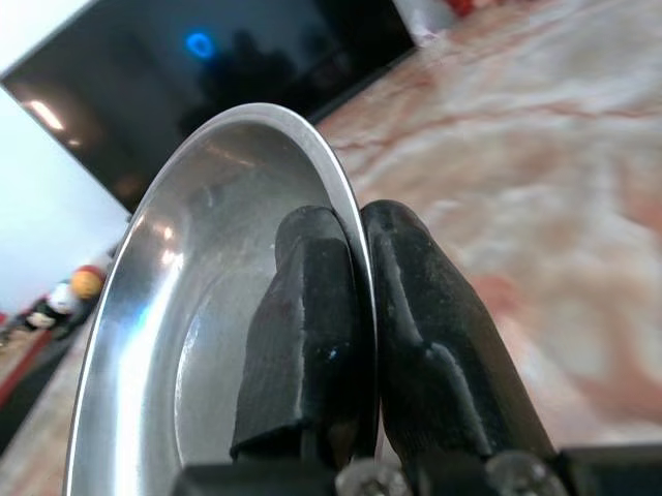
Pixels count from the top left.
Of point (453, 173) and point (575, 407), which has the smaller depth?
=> point (575, 407)
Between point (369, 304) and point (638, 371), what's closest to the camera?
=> point (369, 304)
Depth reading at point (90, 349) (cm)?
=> 21.3 centimeters
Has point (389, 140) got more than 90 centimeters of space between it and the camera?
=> no
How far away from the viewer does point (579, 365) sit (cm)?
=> 17.1 centimeters
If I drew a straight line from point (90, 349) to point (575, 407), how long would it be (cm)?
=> 22.5 centimeters
